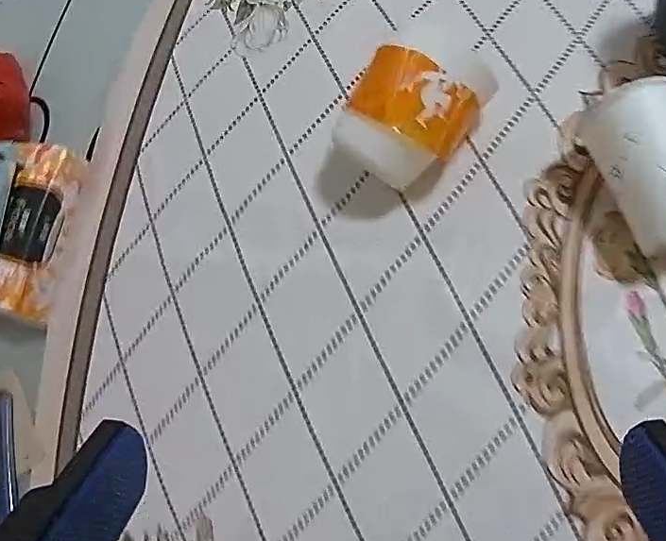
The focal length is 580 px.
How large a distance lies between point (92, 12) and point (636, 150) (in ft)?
1.772

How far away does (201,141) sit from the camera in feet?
1.427

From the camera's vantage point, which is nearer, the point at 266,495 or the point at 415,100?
the point at 415,100

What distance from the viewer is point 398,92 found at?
319 millimetres

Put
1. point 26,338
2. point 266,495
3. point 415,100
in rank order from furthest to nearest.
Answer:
point 26,338, point 266,495, point 415,100

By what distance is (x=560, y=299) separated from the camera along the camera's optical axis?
0.328 meters

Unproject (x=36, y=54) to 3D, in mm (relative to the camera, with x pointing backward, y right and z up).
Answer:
(-545, -332, 233)

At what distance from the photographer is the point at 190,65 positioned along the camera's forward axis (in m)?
0.463

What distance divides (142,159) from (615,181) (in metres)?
0.352

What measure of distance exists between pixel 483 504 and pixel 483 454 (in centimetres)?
3.0

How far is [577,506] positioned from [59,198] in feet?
1.376

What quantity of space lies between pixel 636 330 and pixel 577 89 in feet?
0.566

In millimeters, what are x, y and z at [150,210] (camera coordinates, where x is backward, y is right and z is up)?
(-429, -141, 46)

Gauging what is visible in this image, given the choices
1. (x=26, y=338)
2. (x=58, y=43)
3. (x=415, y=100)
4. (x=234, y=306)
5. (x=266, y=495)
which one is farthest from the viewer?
(x=58, y=43)

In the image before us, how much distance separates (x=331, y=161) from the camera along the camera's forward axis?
398mm

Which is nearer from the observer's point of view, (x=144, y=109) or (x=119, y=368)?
(x=119, y=368)

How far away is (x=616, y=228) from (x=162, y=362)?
0.315 m

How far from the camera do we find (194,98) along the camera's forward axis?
1.479ft

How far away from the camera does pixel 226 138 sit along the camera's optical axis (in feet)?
1.406

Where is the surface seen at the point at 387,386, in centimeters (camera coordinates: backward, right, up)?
(-34.3, 3.3, -7.0)

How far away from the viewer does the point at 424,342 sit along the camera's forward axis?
1.130ft

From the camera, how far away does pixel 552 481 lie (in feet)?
0.984
